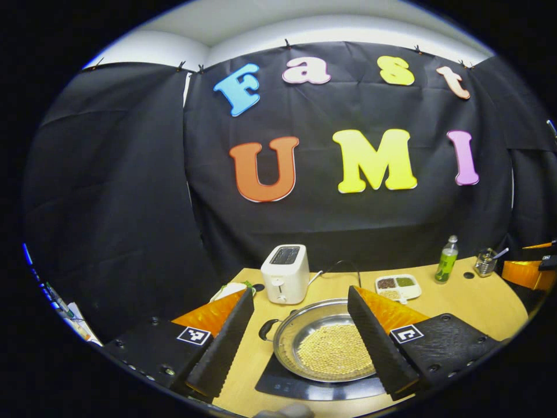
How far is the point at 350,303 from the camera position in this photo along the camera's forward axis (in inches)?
4.86

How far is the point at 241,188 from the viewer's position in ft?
2.671

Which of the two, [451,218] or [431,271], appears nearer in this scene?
[431,271]

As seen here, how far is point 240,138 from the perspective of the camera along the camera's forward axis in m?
0.787

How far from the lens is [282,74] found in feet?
2.257

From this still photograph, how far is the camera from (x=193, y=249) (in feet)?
2.796

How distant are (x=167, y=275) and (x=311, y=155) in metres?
0.888

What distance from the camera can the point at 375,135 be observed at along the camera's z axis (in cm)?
63.7

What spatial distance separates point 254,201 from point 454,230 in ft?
3.171

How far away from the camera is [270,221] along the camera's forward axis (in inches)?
31.54

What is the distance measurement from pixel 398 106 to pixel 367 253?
2.538 feet

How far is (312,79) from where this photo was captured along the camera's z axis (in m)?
0.657

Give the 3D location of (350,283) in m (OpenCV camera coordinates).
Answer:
(0.263, 0.316, 0.606)

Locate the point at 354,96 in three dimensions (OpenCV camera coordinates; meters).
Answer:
(0.311, -0.573, 0.628)

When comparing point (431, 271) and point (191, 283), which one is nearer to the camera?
point (431, 271)

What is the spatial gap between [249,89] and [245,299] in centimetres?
98.2

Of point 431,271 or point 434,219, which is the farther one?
point 434,219

